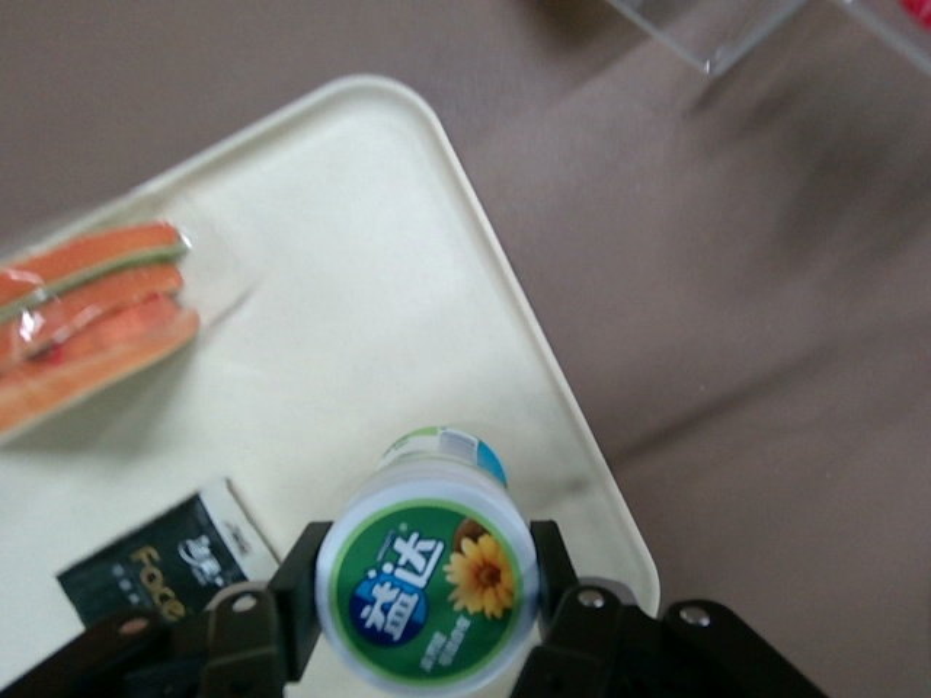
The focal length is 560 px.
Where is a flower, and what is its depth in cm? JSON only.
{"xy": [480, 575], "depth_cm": 13.2}
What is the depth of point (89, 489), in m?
0.25
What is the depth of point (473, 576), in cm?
13.2
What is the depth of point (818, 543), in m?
0.24
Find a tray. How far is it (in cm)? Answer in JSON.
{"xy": [386, 323], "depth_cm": 24.0}
